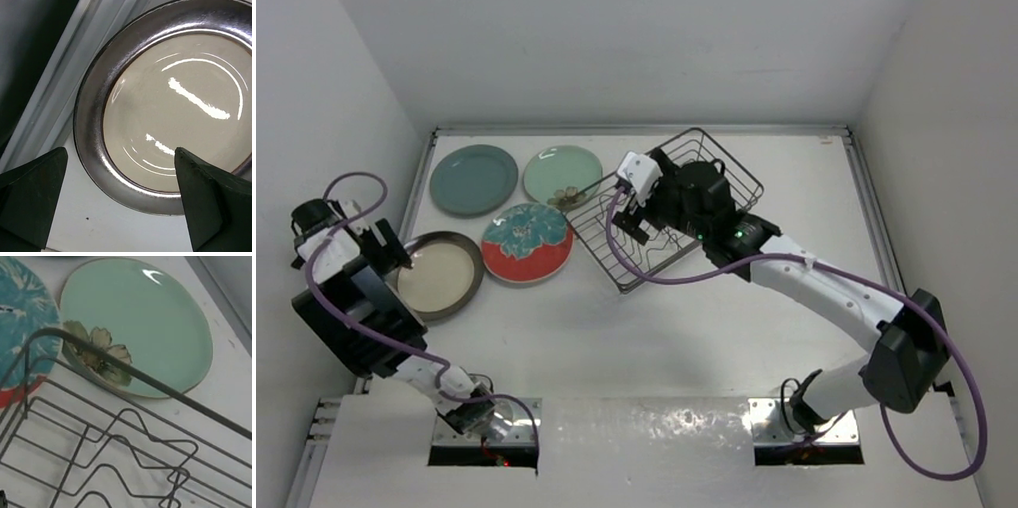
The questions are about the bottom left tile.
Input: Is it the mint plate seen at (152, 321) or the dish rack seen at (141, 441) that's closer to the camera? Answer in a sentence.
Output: Comparing the mint plate seen at (152, 321) and the dish rack seen at (141, 441), the smaller distance from the camera belongs to the dish rack.
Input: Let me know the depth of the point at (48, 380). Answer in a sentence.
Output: Along the camera's viewing axis, the point at (48, 380) is 43.3 cm out.
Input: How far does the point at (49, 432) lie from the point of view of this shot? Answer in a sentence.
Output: From the look of it, the point at (49, 432) is 42.3 cm from the camera.
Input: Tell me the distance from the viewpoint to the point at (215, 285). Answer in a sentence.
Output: In camera coordinates, the point at (215, 285) has a depth of 64.5 cm.
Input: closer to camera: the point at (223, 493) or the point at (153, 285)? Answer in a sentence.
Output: Comparing how far the point at (223, 493) and the point at (153, 285) are from the camera, the nearer is the point at (223, 493).
